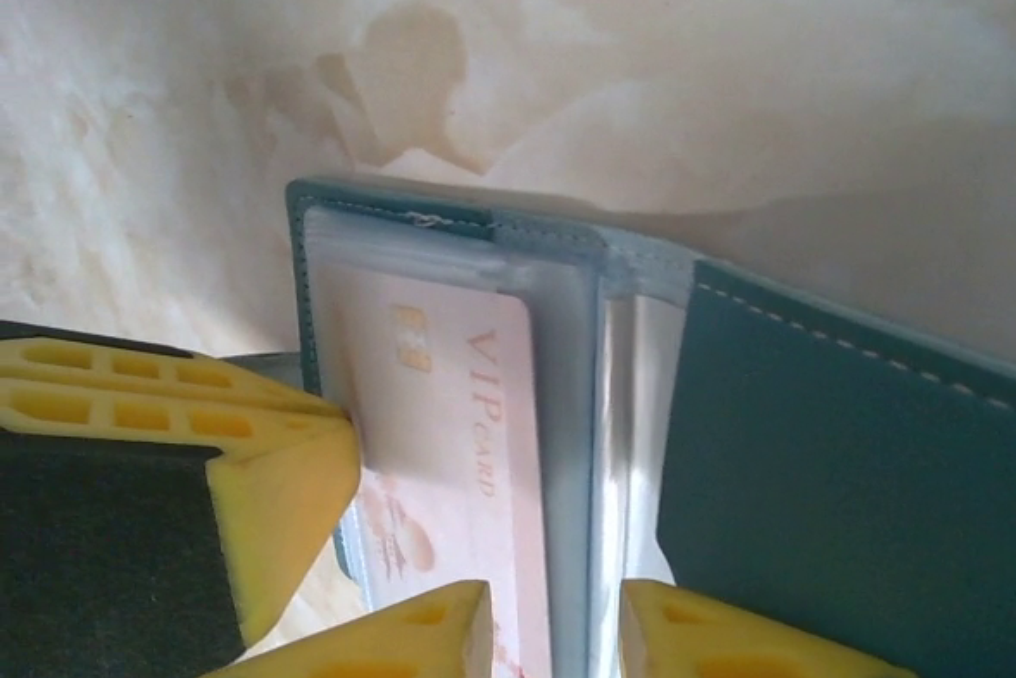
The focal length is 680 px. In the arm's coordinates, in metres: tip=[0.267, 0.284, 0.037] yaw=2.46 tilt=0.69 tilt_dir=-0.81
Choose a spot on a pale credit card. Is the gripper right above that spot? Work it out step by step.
Pale credit card: pixel (426, 361)
Where the gripper would land: (638, 540)
Error right in the picture ≈ -0.037 m
Error up in the picture ≈ 0.024 m
Picture right, in the arm's axes = (cos(yaw), sin(yaw)) = (cos(2.46), sin(2.46)) = (-0.777, 0.630)
Picture up, in the arm's axes = (-sin(yaw), cos(yaw)) = (-0.630, -0.777)
Move = error right · picture right + error up · picture up = -0.037 · (-0.777, 0.630) + 0.024 · (-0.630, -0.777) = (0.014, -0.042) m
New position = tip + move = (0.267, 0.284) + (0.014, -0.042) = (0.281, 0.242) m
Length of the move = √(0.014² + (-0.042)²) = 0.044 m
Lined up (within 0.02 m)? 0.044 ≥ 0.02, so no
